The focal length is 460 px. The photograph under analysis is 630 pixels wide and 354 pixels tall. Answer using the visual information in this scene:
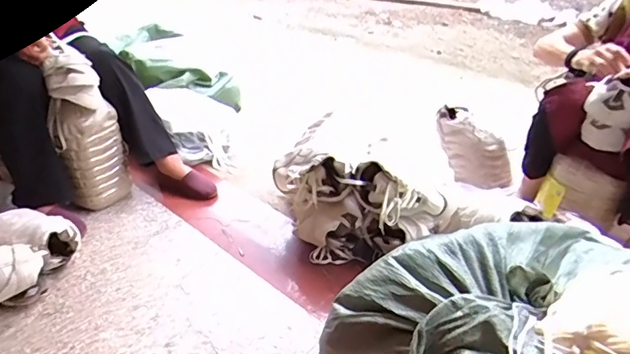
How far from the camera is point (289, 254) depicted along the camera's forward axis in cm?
117.1

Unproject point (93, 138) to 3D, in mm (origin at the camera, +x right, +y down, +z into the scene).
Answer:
(-623, -107, 1252)

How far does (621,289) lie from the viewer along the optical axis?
0.795 metres

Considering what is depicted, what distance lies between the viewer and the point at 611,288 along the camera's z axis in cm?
80.1

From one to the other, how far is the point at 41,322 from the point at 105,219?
14.85 inches

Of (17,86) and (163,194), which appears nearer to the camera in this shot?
(17,86)

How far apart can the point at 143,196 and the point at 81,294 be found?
40.4 centimetres

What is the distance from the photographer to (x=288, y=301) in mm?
1073

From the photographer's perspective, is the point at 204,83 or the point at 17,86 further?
the point at 204,83

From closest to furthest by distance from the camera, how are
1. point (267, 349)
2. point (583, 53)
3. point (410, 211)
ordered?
point (267, 349) → point (410, 211) → point (583, 53)

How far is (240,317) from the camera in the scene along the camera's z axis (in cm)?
102.8

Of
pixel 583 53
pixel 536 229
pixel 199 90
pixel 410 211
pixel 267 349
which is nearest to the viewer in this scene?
pixel 536 229

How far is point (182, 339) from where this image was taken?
37.90 inches

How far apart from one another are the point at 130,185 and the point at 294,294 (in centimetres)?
66.6

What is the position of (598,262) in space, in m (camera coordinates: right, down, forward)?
(0.504, 0.152, 0.838)

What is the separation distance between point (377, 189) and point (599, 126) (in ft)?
2.057

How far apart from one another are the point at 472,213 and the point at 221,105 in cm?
107.2

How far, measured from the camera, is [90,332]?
3.205 feet

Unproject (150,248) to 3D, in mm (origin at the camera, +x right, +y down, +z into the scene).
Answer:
(-445, 193, 1208)

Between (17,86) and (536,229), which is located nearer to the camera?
(536,229)

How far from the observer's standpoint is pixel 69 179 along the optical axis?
126.8cm

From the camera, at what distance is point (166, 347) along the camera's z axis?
94.2 centimetres

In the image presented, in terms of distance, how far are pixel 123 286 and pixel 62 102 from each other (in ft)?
1.673
